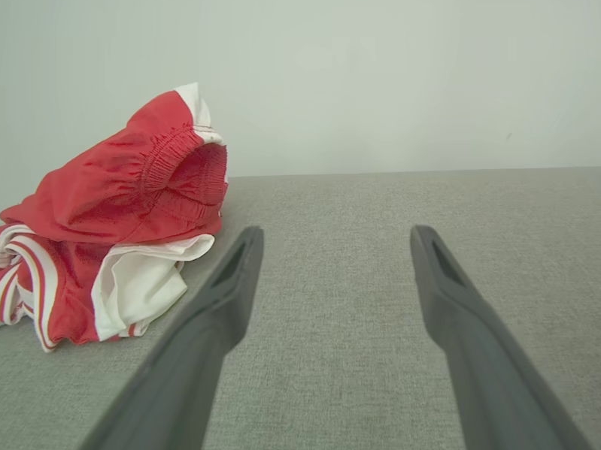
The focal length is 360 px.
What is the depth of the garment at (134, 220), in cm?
28.7
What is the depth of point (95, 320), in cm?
25.7
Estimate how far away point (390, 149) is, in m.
0.646
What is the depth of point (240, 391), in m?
0.217
